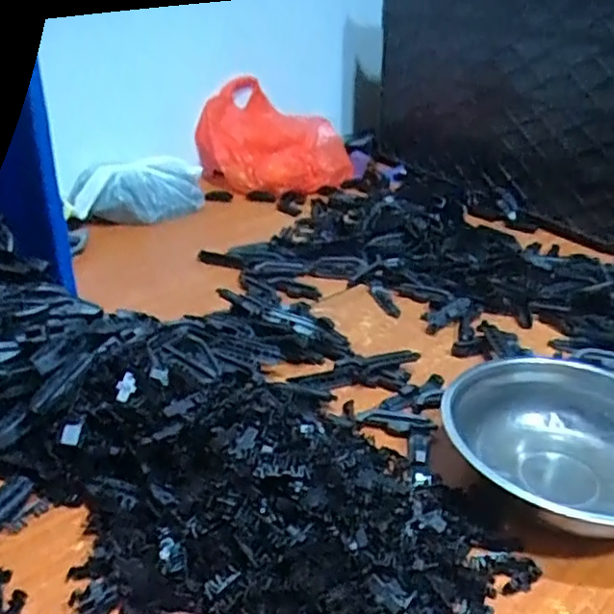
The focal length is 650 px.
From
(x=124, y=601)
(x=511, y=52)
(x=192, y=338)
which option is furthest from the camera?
(x=511, y=52)

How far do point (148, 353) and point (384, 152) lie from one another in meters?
0.947

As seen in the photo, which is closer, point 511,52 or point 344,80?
point 511,52

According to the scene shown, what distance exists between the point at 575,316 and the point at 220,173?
0.740 metres

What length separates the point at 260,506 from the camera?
438mm

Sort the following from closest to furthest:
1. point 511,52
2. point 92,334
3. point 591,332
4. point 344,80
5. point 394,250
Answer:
1. point 92,334
2. point 591,332
3. point 394,250
4. point 511,52
5. point 344,80

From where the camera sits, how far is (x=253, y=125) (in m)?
1.297

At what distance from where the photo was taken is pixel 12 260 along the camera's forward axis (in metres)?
0.589

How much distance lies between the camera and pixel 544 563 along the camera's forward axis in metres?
0.473

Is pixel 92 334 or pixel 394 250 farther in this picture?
pixel 394 250

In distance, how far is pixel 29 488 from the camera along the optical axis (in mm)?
512

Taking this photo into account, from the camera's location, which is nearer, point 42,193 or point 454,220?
point 42,193

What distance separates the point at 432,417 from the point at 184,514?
26.9cm

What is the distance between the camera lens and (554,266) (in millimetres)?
921

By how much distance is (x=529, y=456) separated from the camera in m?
0.578

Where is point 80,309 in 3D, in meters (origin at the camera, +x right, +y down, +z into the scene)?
(-0.210, 0.002, 0.600)

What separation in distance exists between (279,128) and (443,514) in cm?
98.6

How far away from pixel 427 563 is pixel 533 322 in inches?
16.72

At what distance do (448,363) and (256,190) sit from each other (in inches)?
24.26

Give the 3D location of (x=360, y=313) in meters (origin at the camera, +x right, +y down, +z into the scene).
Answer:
(0.067, 0.008, 0.815)

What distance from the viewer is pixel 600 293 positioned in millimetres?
837

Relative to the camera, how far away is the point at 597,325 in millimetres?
765

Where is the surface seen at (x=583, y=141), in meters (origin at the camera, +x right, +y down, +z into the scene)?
(0.444, -0.265, 1.037)
